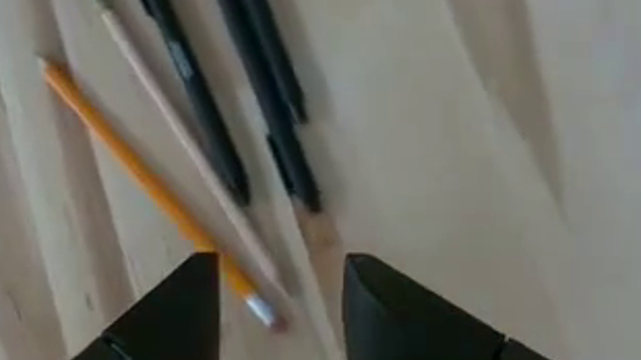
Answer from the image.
[request] Please report the distance between the lens and the surface at x=429, y=58. Answer in inches. A rough figure will do.
[reply] Approximately 12 inches.
[request] How far into the scene is the surface at x=69, y=34, counting from the camera? Answer in inches. A rough figure will do.
[reply] Approximately 13 inches.
[request] Is the surface at x=154, y=176 less than 16 inches out from the lens?
[reply] Yes.
[request] dist the surface at x=247, y=38 to the surface at x=69, y=34? Answer in inches. A rough figure will do.
[reply] Approximately 4 inches.
[request] Estimate the camera's range to the surface at x=247, y=38. Answer in inches. A rough figure will do.
[reply] Approximately 12 inches.
[request] I'd like the distance from the camera to the surface at x=154, y=247. Answer in inches. A rough figure will do.
[reply] Approximately 13 inches.
